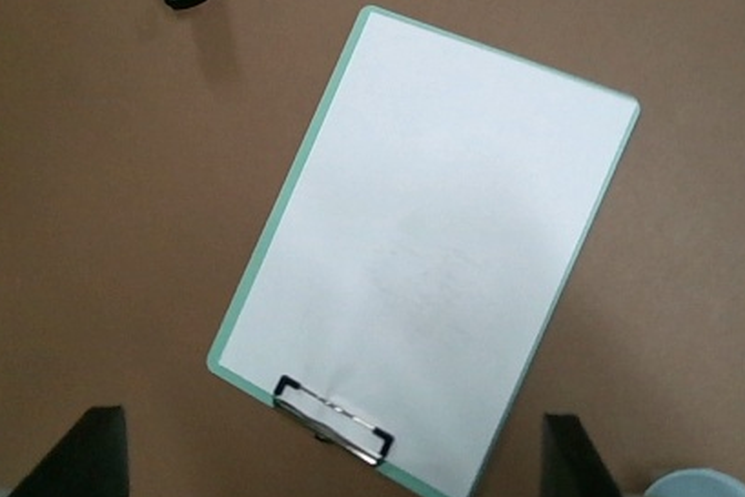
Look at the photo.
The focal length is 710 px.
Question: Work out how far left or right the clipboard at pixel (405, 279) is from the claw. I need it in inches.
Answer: Right 1.1 inches.

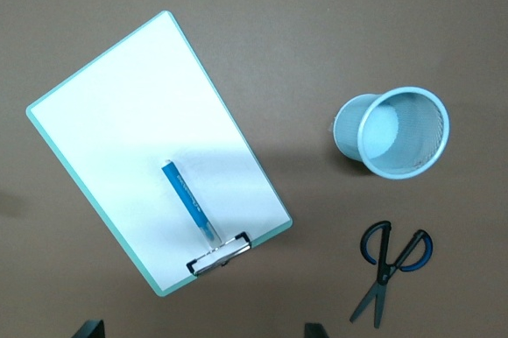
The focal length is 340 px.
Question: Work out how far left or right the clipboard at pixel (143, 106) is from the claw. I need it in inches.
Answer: Left 3.8 inches.

